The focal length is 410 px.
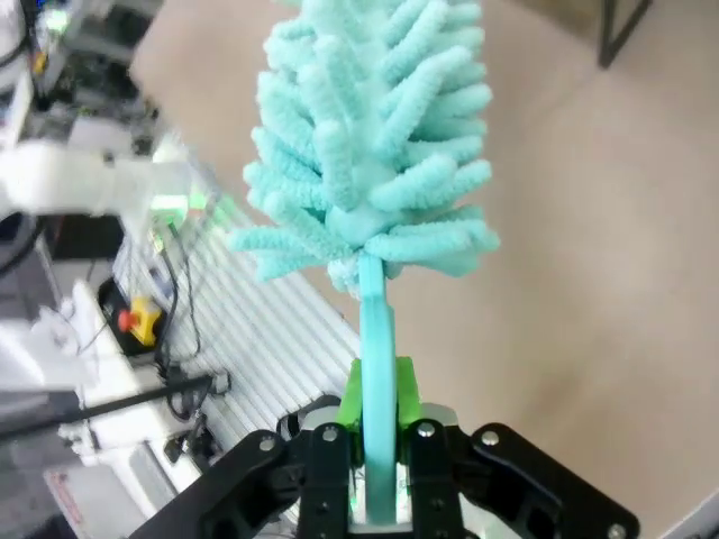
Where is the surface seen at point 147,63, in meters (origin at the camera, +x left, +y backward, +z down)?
(0.422, -0.650, -0.429)

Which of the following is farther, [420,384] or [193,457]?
[193,457]

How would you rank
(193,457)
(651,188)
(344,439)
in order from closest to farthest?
1. (344,439)
2. (651,188)
3. (193,457)

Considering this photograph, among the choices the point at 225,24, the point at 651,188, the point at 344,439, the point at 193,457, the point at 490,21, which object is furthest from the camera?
the point at 193,457

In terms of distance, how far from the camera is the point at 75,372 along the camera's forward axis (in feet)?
2.155

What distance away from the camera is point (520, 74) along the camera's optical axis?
1.156 ft

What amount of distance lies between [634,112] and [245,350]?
0.704 metres

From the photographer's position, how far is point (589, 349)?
1.110 feet

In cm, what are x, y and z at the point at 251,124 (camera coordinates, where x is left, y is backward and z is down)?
(15.0, -51.7, -21.3)

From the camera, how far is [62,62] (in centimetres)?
131.0

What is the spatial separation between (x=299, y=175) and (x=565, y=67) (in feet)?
1.150

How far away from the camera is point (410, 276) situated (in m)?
0.422

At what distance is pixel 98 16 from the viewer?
1515mm

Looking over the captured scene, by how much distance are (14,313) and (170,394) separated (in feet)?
10.504

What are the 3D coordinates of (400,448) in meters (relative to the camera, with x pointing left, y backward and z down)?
(-0.012, -0.108, 0.048)

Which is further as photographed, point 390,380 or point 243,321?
point 243,321

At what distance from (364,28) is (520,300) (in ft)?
1.019

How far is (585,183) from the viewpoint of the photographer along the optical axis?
1.090ft

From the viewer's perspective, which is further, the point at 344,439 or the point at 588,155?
the point at 588,155

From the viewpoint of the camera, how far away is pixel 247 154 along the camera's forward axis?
52.1 centimetres

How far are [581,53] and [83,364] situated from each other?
0.996 metres

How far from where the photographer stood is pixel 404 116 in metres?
0.116

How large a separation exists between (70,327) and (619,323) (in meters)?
1.113
